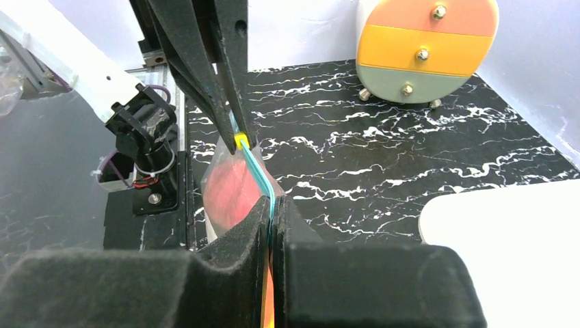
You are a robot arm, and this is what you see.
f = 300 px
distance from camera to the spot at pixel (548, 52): 59.6 cm
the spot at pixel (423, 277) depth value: 3.2 cm
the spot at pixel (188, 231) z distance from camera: 45.0 cm
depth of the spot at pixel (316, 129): 59.3 cm
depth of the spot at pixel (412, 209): 48.4 cm
